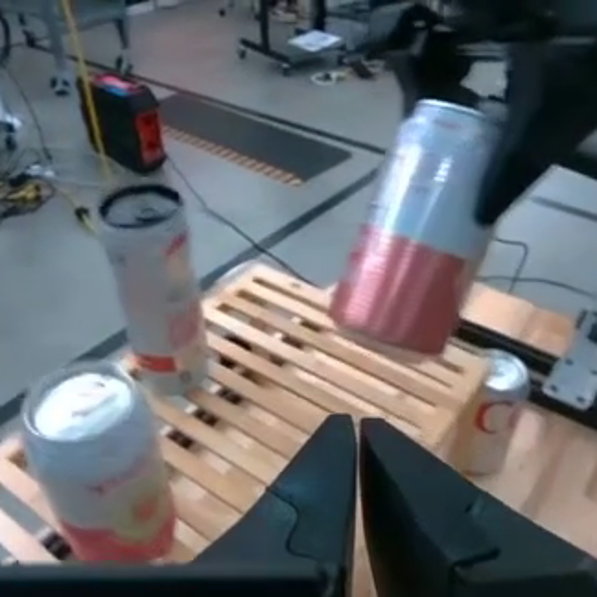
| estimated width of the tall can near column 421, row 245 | 0.059 m |
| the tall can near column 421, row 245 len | 0.121 m |
